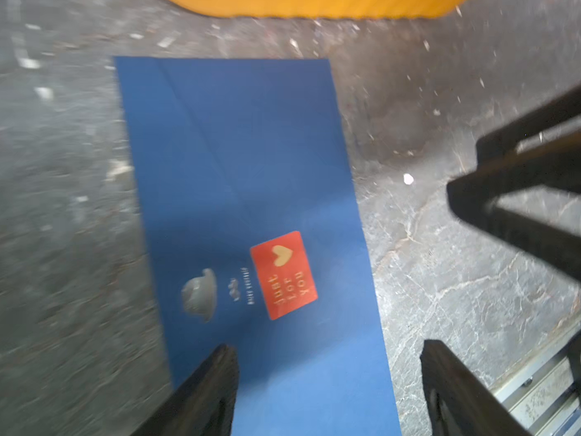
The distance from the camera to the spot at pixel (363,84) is 6.7 inches.
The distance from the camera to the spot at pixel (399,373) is 6.5 inches.
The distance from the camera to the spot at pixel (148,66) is 5.5 inches.
